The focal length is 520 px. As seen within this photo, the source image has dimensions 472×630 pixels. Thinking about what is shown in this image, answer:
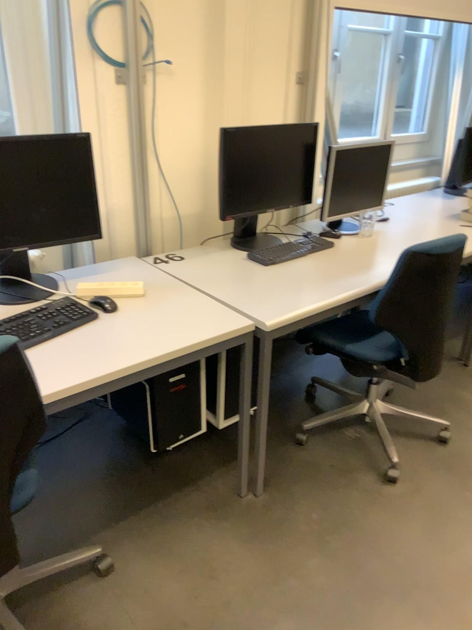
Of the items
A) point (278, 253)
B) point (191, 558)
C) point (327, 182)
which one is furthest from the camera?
point (327, 182)

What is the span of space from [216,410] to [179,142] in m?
1.17

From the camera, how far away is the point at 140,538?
69.8 inches

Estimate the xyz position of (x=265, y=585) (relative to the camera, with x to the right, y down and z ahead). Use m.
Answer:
(0.10, 0.87, 1.63)

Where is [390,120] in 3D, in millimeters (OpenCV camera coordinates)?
(1184, -1423, 3953)

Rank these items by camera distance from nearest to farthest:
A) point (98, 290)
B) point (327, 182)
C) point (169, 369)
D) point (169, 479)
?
1. point (169, 369)
2. point (98, 290)
3. point (169, 479)
4. point (327, 182)

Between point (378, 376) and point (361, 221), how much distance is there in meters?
0.93

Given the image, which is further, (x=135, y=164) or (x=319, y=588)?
(x=135, y=164)

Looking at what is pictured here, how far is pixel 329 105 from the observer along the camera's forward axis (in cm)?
275

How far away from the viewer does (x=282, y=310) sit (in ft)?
5.81

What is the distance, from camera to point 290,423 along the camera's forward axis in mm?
2354

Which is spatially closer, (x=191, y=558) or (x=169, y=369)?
(x=169, y=369)

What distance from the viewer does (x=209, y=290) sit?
75.0 inches

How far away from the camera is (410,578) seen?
166cm

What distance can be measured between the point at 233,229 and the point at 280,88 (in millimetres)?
775

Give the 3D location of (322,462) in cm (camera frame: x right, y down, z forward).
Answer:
(36, 64, 214)

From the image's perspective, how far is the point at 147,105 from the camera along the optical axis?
211 centimetres

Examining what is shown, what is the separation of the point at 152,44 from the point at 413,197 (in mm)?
2145

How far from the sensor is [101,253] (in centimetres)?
234

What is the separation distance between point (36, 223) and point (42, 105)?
100 cm

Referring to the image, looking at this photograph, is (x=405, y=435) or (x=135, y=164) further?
(x=405, y=435)

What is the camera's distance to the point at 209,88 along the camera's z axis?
7.48 feet

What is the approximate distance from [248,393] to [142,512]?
578 millimetres
